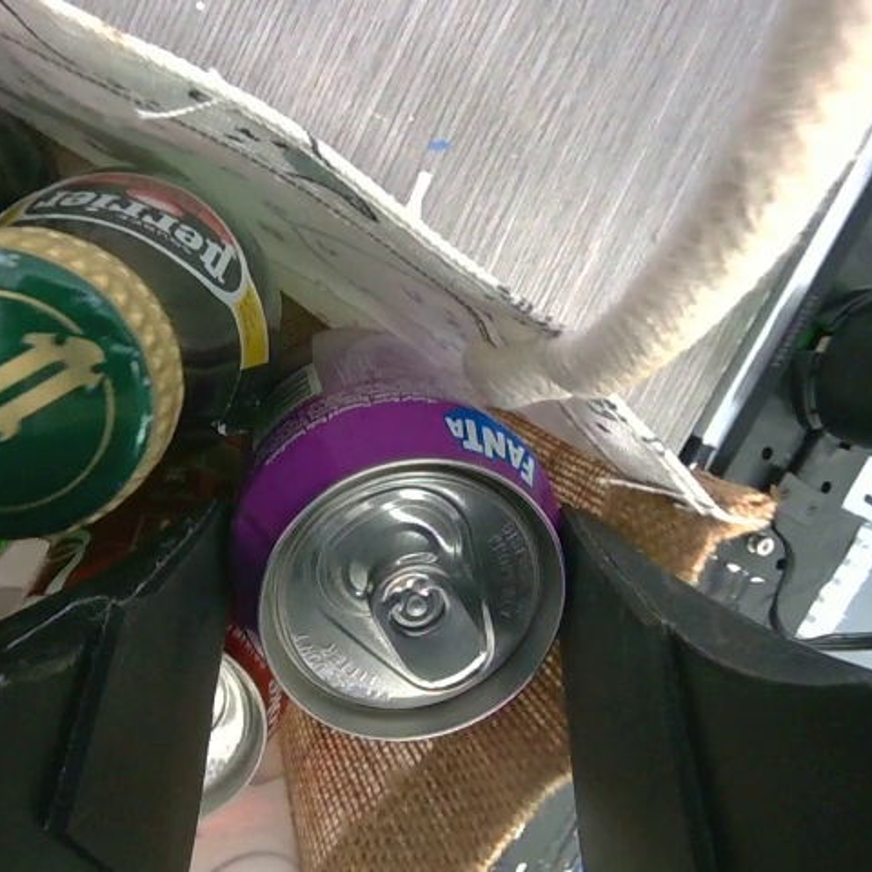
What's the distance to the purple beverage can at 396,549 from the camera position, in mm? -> 117 millimetres
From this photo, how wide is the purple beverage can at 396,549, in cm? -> 6.3 centimetres
